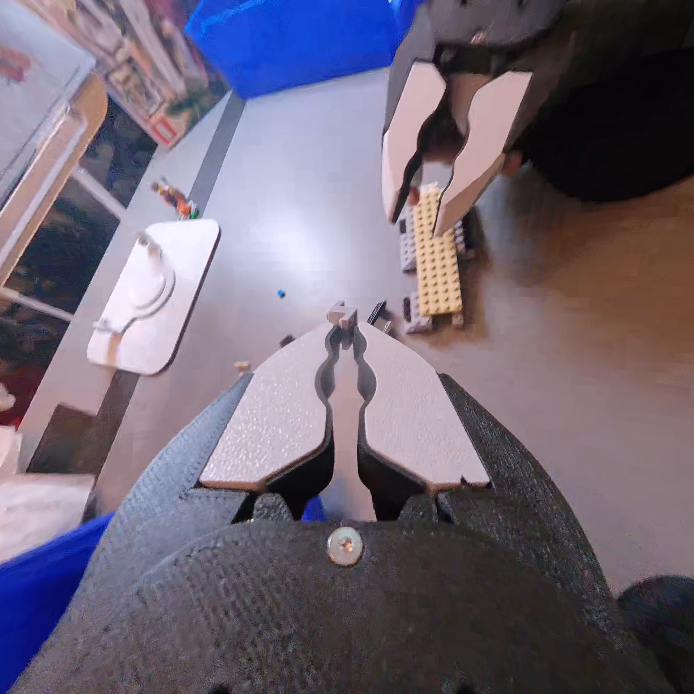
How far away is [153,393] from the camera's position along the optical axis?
13.56 inches

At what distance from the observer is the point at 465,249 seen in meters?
0.257

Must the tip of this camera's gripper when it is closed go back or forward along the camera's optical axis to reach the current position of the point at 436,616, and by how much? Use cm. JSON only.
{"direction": "back", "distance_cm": 10.2}

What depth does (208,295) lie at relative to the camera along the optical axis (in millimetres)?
366

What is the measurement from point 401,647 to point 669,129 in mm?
362

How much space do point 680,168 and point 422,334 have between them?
22.3 centimetres

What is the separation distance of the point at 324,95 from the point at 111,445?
539 millimetres

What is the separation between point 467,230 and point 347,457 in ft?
0.745

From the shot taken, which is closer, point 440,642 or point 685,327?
point 440,642

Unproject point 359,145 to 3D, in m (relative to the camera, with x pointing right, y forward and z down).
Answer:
(0.015, 0.360, -0.249)

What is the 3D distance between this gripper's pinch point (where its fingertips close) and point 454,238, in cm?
17.3

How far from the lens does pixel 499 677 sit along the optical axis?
37mm

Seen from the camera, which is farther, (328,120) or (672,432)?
(328,120)

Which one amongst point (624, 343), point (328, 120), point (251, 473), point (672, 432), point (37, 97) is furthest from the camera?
point (328, 120)

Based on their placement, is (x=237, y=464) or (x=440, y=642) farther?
(x=237, y=464)

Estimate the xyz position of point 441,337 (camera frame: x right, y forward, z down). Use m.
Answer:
(0.082, 0.250, -0.008)

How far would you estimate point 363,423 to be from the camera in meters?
0.078

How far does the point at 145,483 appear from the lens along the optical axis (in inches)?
2.49

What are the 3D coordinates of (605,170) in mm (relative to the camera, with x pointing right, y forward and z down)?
(206, 232, -141)

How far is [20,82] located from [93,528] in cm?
35.7

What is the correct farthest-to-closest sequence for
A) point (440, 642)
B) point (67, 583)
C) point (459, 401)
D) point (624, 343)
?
point (67, 583) → point (624, 343) → point (459, 401) → point (440, 642)

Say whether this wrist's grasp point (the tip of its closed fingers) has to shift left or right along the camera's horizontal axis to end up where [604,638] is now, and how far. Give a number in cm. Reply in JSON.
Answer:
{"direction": "right", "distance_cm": 3.8}

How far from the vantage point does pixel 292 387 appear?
0.294ft

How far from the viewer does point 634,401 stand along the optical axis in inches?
7.60

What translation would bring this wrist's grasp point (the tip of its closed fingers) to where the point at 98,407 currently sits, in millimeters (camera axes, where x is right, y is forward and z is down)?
(-314, 224, 85)

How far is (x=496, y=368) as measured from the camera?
228mm

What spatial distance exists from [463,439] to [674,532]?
0.204 metres
